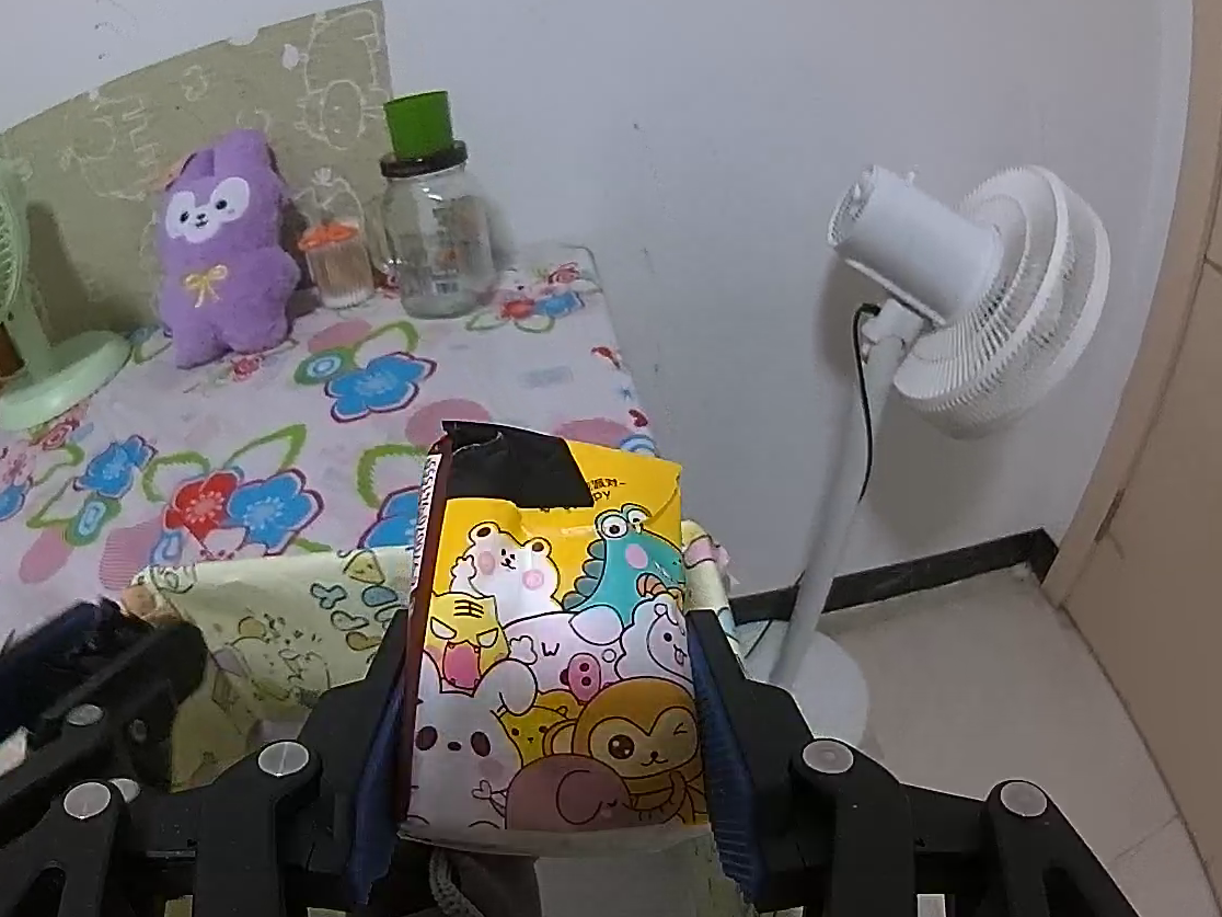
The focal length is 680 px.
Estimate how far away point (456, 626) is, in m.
0.10
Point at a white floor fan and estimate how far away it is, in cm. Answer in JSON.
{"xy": [993, 283], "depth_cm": 49.9}
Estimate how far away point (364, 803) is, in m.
0.07
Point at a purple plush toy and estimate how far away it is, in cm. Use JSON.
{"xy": [227, 268], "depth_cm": 52.4}
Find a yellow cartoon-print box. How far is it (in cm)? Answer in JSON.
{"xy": [549, 668], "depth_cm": 9.7}
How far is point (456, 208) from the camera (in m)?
0.51
